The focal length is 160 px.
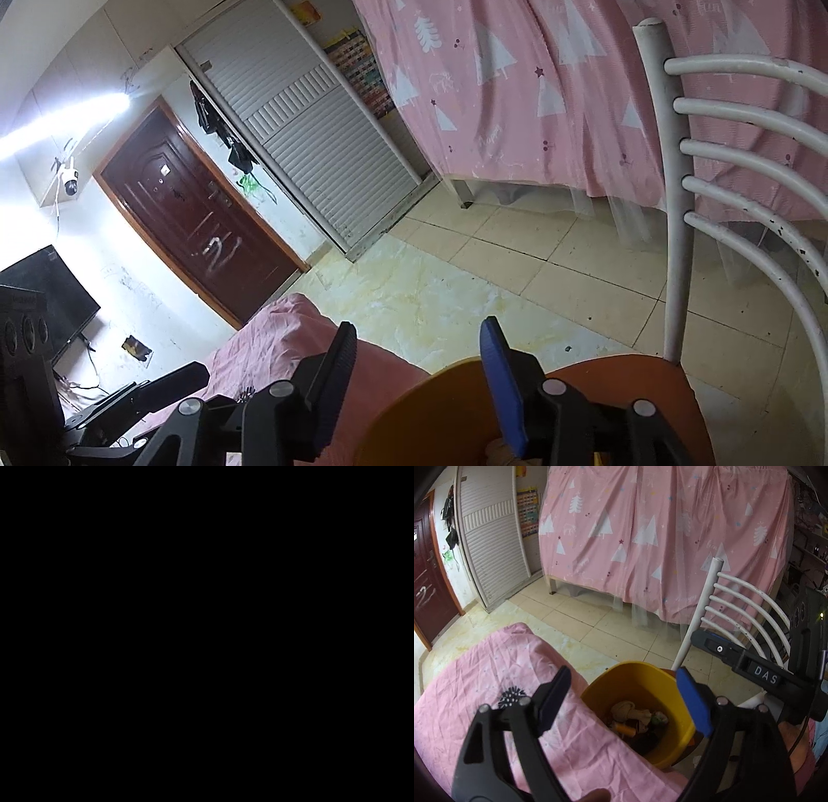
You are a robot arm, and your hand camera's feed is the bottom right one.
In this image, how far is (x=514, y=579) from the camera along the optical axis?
64.26 inches

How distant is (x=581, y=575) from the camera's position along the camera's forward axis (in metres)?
1.286

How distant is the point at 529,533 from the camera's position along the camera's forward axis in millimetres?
1543

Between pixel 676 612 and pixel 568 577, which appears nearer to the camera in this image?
pixel 676 612

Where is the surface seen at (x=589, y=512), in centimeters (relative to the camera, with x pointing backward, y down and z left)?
(-95.9, -89.5, 25.6)

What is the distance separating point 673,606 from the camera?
3.460ft

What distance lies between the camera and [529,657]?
20.8 cm

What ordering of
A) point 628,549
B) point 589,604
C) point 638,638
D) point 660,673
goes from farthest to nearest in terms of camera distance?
point 589,604 → point 638,638 → point 628,549 → point 660,673

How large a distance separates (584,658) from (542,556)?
1116 mm

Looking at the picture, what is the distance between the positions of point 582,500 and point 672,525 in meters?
0.737

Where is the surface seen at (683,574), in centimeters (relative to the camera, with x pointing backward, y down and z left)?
(-94.5, -35.8, -39.2)

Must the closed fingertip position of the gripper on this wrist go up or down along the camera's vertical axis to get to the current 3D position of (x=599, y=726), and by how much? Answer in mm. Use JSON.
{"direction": "down", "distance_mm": 78}

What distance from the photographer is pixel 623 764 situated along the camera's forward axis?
0.125 meters

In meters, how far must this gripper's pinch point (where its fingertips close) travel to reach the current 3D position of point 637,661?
0.227

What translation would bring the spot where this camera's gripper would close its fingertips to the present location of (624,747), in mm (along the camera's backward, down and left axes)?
(-13, 98, -1)

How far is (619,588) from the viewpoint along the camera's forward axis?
1.173 meters

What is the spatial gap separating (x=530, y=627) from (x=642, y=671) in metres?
1.317

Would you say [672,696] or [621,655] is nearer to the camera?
[672,696]

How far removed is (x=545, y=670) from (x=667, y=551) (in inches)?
37.59

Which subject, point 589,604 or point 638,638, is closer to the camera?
point 638,638

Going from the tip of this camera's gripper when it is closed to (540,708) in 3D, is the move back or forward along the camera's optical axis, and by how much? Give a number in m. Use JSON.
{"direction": "back", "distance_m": 0.066}

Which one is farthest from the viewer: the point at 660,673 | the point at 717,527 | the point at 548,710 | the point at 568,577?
the point at 568,577

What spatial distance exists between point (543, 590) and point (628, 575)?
3.944 ft

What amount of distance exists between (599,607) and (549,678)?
1.361 meters

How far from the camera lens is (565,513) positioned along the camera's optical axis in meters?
1.012

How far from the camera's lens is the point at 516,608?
149.9 cm

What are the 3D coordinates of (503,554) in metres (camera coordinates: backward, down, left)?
(-1.323, -0.874, 1.409)
